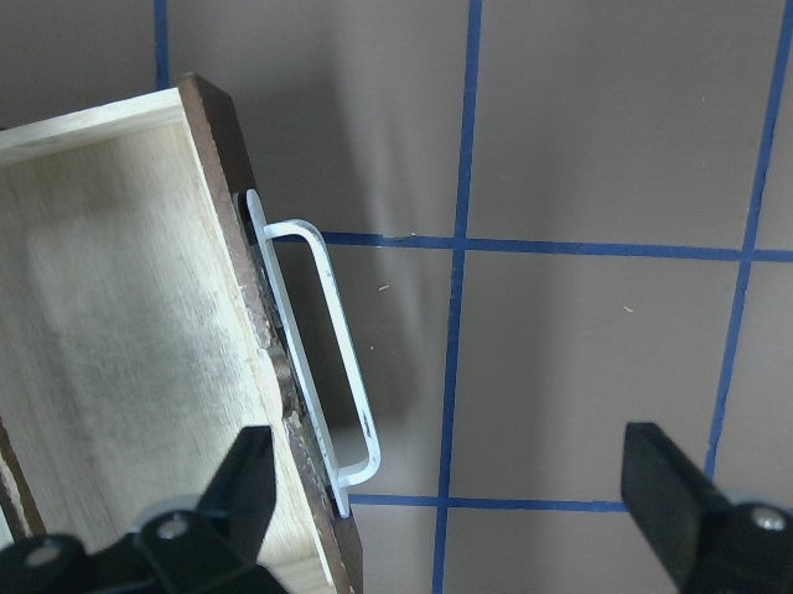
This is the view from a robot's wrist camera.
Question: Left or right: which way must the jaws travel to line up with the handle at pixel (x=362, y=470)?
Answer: left

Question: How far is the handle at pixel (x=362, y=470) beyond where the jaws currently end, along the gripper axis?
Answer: 17.8 centimetres

